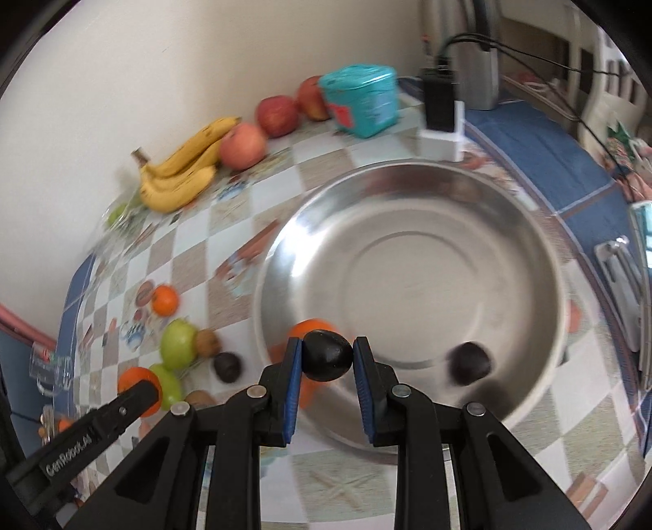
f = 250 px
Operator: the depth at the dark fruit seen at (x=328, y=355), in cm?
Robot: 11.2 centimeters
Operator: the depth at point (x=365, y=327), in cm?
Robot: 17.9 centimeters
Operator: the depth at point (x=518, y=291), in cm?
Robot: 14.6 centimeters
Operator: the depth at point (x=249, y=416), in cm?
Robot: 6.4 centimeters
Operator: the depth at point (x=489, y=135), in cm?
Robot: 22.6 centimeters
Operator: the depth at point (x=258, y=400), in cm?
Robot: 7.2 centimeters
